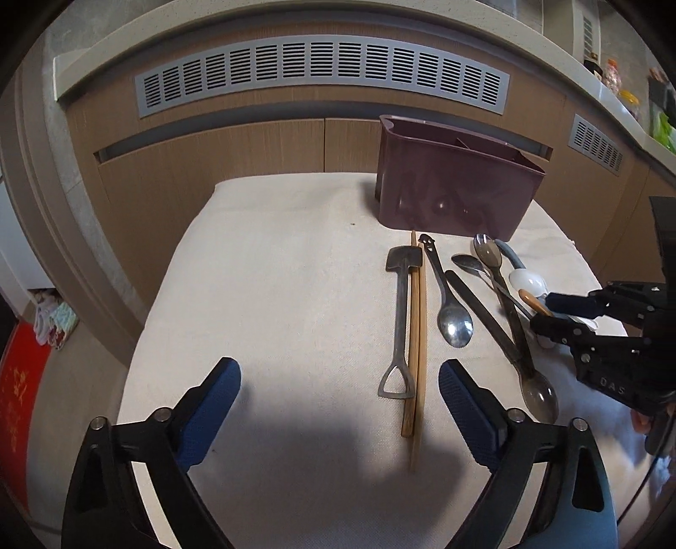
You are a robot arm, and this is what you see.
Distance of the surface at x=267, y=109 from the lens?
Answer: 303 millimeters
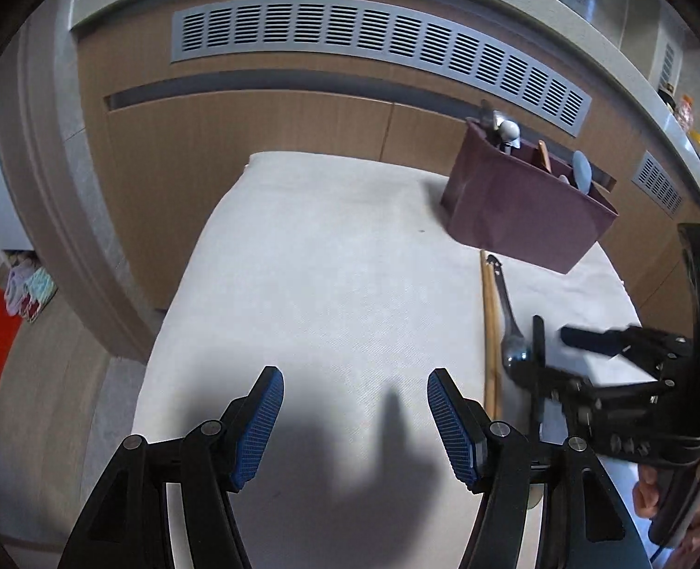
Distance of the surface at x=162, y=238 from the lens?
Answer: 456 millimeters
